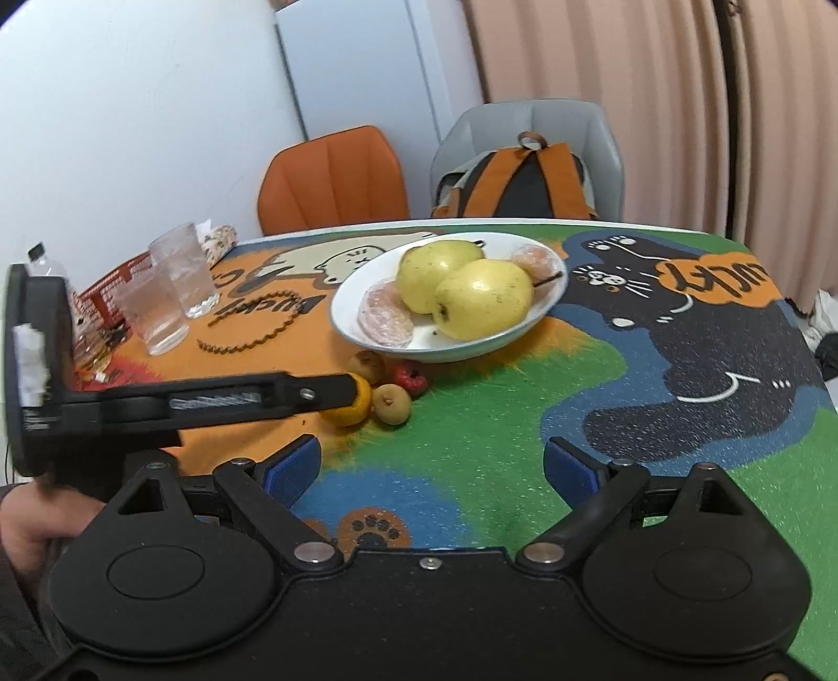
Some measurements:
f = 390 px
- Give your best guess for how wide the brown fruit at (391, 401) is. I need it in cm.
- approx. 2.5 centimeters
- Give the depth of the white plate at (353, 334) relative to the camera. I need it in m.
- approx. 0.301 meters
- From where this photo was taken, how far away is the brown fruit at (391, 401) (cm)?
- approx. 24.9 centimeters
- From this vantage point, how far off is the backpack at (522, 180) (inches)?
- approx. 29.0 inches
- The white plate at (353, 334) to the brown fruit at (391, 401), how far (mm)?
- approx. 77 millimeters
